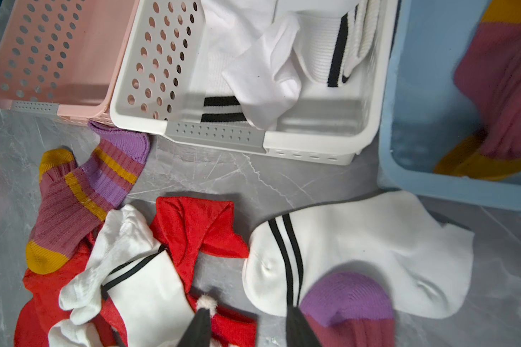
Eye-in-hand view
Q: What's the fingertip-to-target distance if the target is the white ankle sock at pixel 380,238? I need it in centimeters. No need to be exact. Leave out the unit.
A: 15
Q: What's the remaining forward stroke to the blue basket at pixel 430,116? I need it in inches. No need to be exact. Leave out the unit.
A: 5
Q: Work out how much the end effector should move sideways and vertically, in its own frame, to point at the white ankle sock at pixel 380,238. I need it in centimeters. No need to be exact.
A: right by 11, down by 3
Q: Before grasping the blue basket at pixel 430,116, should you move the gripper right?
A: yes
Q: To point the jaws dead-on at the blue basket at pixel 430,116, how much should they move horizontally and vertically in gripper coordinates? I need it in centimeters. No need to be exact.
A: right by 15, up by 5
